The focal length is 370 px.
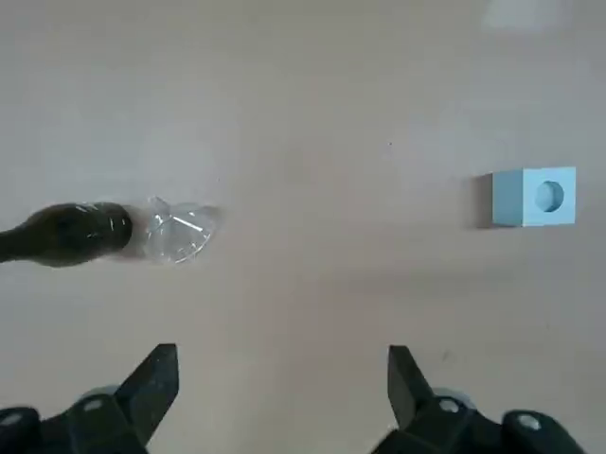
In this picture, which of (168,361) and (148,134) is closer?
(168,361)

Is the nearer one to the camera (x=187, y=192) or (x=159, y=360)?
(x=159, y=360)

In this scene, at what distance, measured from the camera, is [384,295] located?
0.652 m

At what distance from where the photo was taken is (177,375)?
155 millimetres

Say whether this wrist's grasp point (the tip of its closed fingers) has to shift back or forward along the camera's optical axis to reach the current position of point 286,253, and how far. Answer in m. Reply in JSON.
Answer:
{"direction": "forward", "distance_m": 0.477}

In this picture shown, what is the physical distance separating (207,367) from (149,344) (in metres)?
0.108

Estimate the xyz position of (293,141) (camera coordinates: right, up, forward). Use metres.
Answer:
(-0.019, 0.152, 0.616)

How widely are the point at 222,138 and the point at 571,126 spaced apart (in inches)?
24.13

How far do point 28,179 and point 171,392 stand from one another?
622 millimetres

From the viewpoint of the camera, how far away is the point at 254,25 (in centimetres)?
59.5

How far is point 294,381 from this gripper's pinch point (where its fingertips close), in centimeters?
54.3

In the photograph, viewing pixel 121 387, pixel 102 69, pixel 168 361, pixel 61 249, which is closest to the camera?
pixel 121 387

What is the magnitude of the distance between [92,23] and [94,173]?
0.237 metres

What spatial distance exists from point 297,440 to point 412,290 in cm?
34.3

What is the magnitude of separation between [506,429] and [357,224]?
21.65 inches

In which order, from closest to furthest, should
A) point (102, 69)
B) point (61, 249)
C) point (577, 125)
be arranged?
point (61, 249)
point (102, 69)
point (577, 125)

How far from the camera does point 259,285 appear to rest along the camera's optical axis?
63.5 cm

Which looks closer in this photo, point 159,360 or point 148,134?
point 159,360

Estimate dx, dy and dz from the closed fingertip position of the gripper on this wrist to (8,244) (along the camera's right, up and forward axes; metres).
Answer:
(-0.299, 0.038, 0.221)

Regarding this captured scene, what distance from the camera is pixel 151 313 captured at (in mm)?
626

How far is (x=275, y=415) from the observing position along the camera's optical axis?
0.658 m

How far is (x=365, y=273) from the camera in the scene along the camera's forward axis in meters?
0.646

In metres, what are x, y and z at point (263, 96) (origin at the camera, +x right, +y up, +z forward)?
(-0.068, 0.226, 0.606)

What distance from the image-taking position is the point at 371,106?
0.620 m

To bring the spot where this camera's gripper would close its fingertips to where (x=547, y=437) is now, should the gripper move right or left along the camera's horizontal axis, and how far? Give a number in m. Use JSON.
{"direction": "right", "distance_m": 0.064}

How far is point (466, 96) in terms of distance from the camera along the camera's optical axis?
2.066 feet

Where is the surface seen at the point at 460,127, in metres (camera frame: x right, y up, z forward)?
(0.271, 0.183, 0.634)
